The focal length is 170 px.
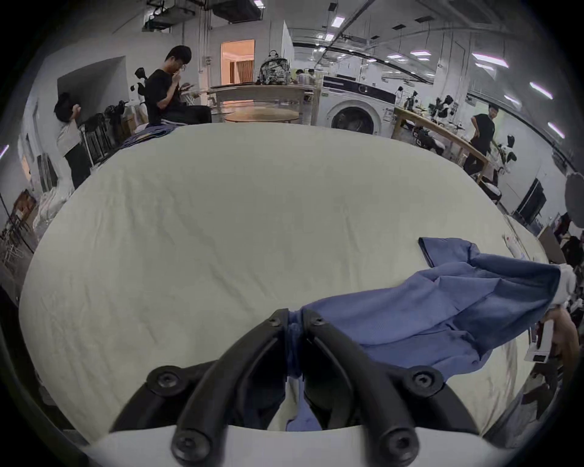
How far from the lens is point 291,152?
462 millimetres

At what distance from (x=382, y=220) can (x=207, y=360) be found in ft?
1.142

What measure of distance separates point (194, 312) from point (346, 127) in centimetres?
148.5

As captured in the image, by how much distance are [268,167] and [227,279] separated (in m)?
0.284

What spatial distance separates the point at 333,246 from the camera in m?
0.254

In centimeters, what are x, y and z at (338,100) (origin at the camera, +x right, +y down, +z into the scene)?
(33.1, -96.4, 98.4)

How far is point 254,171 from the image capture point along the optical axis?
0.374 meters

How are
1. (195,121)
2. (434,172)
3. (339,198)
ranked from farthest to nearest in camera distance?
(195,121) > (434,172) > (339,198)

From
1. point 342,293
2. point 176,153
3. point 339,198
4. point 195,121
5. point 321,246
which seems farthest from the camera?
point 195,121

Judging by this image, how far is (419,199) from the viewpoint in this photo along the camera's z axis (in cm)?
37.1

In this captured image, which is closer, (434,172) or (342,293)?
(342,293)

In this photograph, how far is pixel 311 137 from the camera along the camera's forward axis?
58.2 centimetres

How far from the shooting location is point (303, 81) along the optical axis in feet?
3.266

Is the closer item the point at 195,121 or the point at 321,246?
the point at 321,246

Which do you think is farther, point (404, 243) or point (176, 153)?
point (176, 153)

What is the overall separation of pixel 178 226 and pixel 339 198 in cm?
30.2

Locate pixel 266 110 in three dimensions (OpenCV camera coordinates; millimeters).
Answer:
(-263, -1267, 1470)

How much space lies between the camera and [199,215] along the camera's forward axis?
26.8 centimetres

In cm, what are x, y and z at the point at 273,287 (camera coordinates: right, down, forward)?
(-2.3, 6.6, 20.5)

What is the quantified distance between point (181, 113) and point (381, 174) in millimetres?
1608

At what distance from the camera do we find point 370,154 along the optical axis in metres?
0.523

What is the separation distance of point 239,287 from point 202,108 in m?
1.976

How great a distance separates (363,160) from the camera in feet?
1.561
